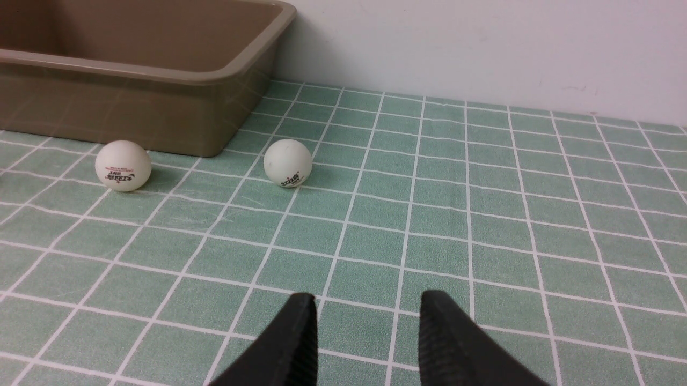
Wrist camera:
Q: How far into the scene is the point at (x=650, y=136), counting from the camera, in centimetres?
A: 53.7 centimetres
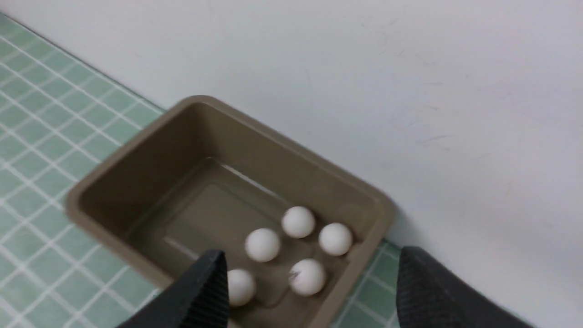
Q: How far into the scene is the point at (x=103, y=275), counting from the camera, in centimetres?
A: 46.7 centimetres
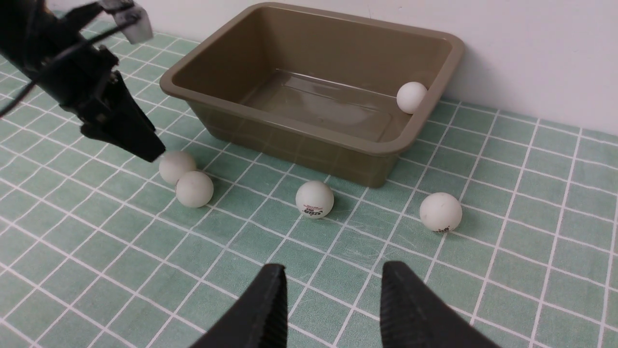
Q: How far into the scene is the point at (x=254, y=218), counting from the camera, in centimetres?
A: 47.4 centimetres
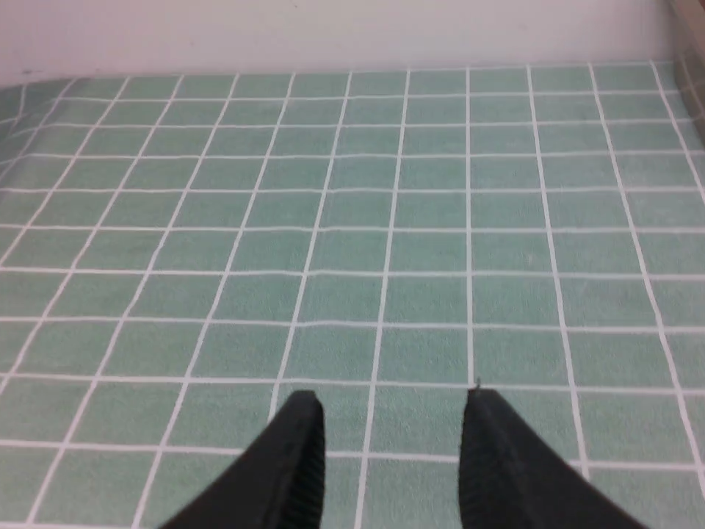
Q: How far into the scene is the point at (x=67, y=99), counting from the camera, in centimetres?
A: 55.9 centimetres
